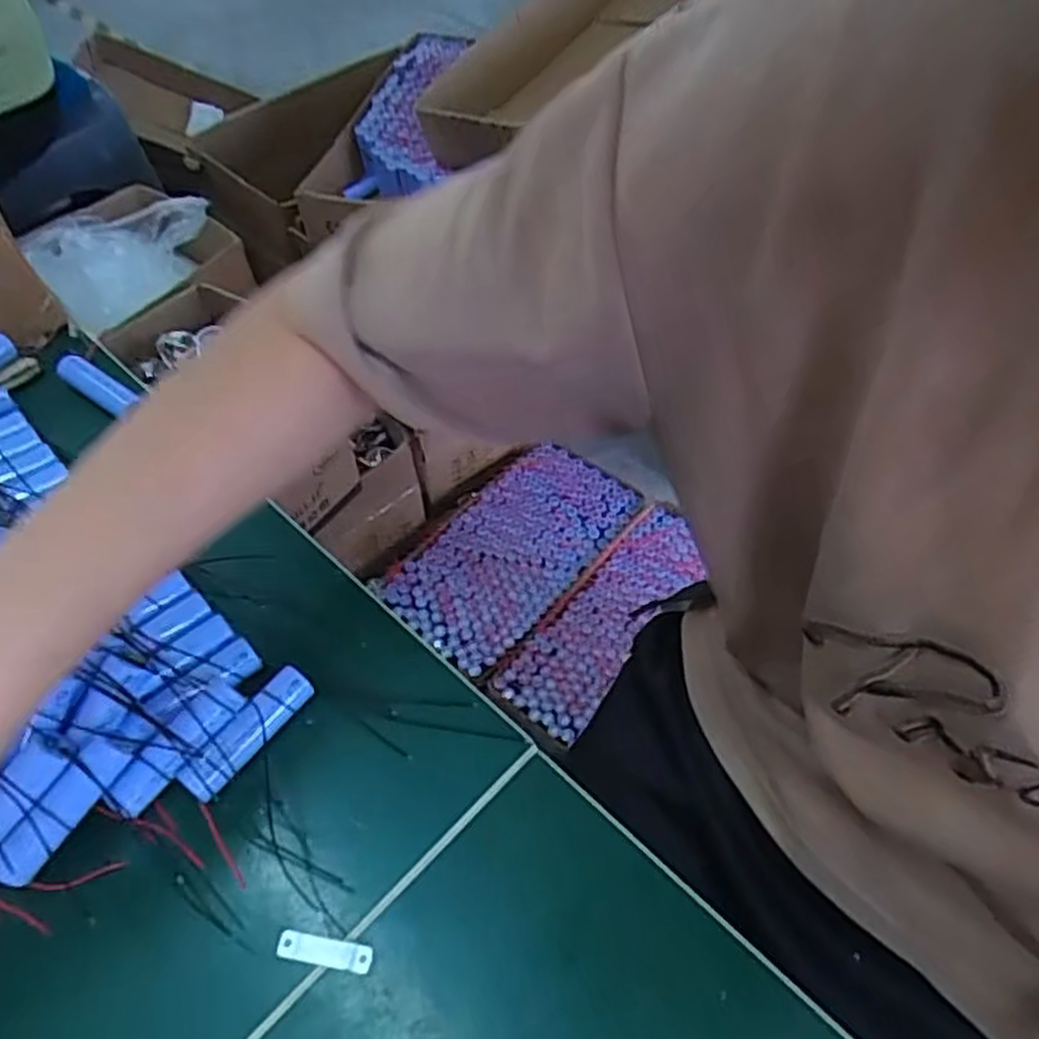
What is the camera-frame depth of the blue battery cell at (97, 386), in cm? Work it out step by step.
Edges: (59, 359), (130, 409)
Real span parallel to the image plane ≈ 5.3 cm
Span in the image = √((130 - 59)² + (409 - 359)²) = 87 px
Focal length ≈ 800 px
Depth = focal length × real span / span in the image = 800 × 5.3 / 87 = 48.7 cm
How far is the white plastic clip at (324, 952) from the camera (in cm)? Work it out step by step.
Edges: (277, 941), (373, 961)
Real span parallel to the image plane ≈ 3.8 cm
Span in the image = √((373 - 277)² + (961 - 941)²) = 98 px
Depth = focal length × real span / span in the image = 800 × 3.8 / 98 = 31.0 cm
